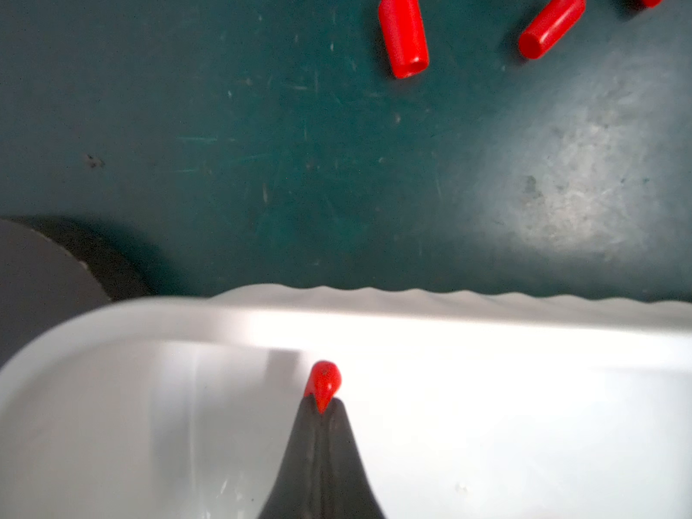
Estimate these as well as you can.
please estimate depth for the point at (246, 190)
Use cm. 10.2
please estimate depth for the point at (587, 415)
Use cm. 11.1
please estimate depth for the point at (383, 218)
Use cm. 10.3
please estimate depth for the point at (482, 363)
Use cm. 10.7
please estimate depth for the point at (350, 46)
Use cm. 9.7
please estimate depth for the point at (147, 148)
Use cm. 10.0
